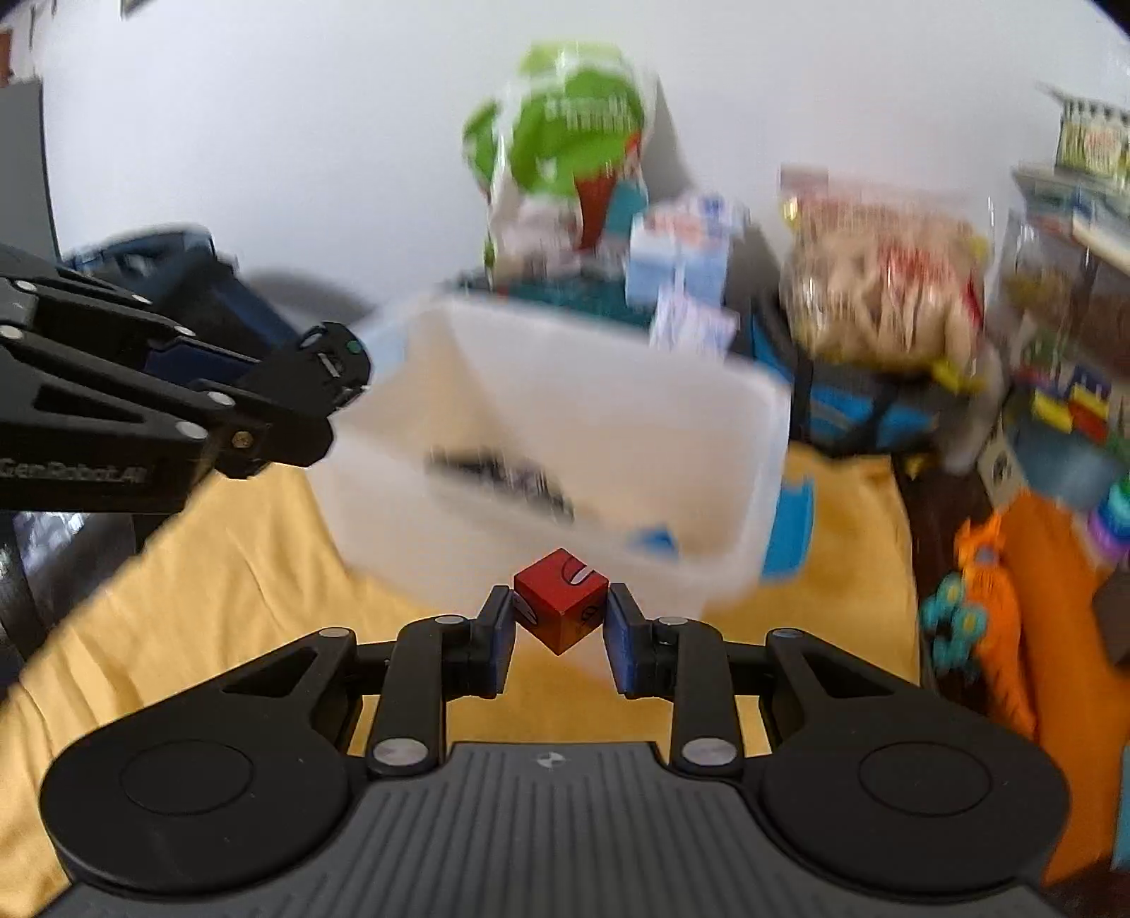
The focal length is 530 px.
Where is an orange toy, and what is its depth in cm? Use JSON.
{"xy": [996, 622], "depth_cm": 26.6}
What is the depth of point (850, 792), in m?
0.045
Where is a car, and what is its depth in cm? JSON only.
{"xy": [335, 364], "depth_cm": 15.4}
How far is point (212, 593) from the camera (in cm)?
31.4
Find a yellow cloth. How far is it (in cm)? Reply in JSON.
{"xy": [211, 565], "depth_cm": 33.3}
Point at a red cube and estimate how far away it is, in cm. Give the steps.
Position in the image: (561, 601)
Edges: (534, 562), (589, 634)
Span in the image = √((589 - 534)² + (634 - 562)²) = 91 px
Physical span ≈ 2.3 cm
Depth = focal length × physical span / span in the image = 530 × 2.3 / 91 = 13.4 cm
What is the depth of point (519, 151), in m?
0.479
